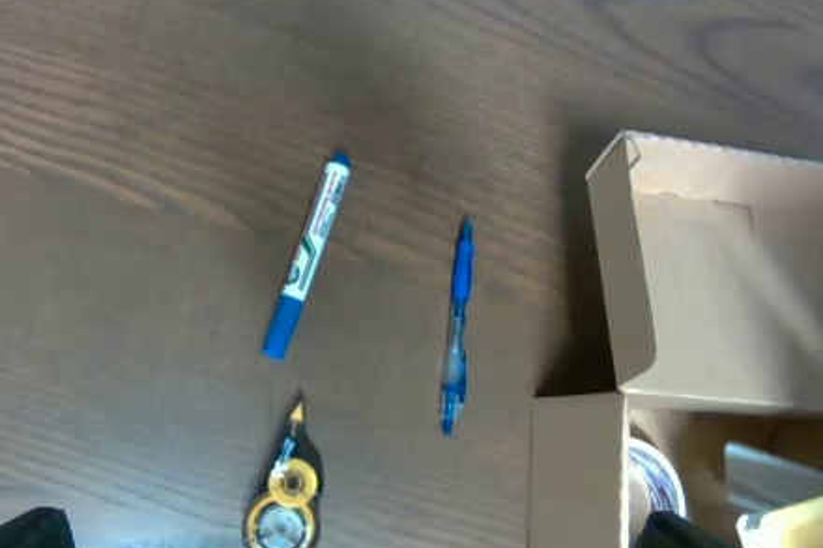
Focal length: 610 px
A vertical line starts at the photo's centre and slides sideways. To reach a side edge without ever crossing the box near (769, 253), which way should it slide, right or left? left
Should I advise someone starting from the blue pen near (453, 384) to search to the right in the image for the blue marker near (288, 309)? no
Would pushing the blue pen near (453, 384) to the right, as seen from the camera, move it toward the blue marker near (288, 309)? no
